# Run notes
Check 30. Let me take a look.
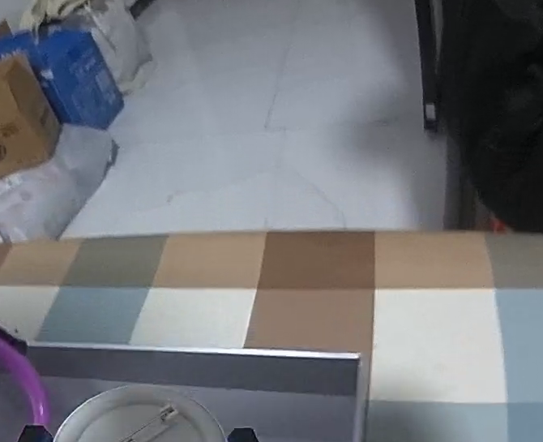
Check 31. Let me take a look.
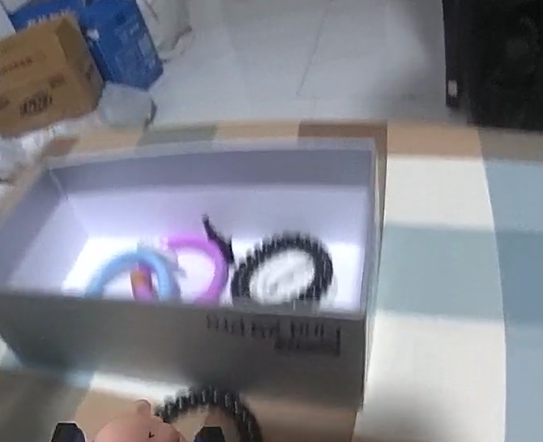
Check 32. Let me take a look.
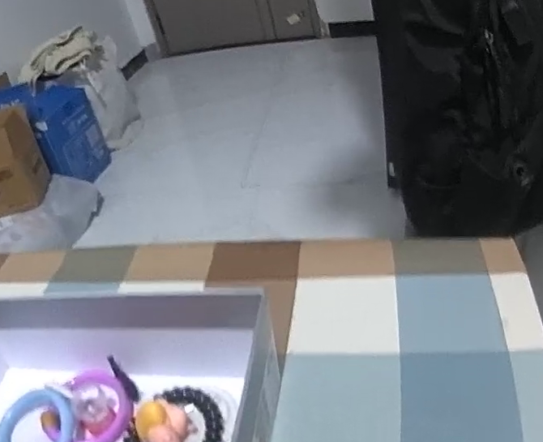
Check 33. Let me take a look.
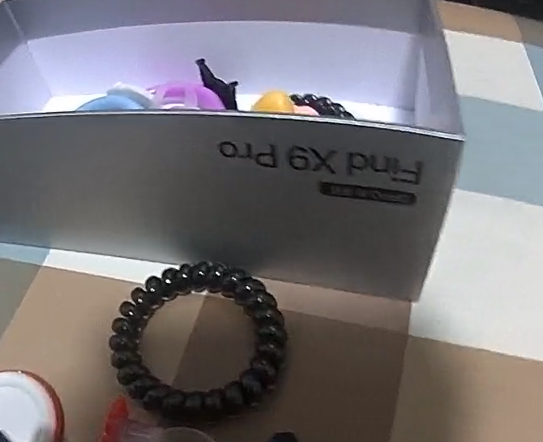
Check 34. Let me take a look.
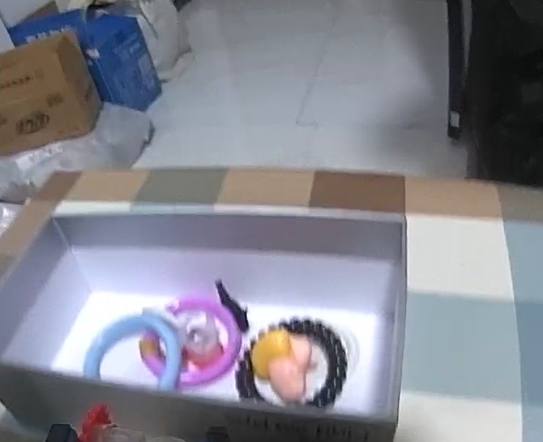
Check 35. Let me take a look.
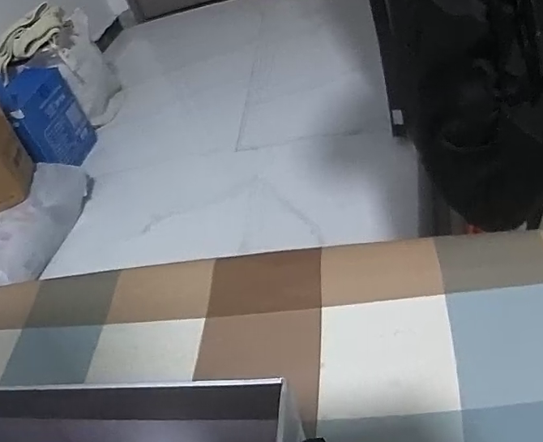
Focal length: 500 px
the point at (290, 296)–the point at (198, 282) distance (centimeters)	5.7
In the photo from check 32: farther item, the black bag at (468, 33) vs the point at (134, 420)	black bag at (468, 33)
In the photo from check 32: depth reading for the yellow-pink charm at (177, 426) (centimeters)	21.4
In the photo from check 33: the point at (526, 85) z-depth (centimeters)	21.9
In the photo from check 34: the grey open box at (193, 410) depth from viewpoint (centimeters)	15.7
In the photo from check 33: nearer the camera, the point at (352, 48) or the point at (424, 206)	point at (424, 206)
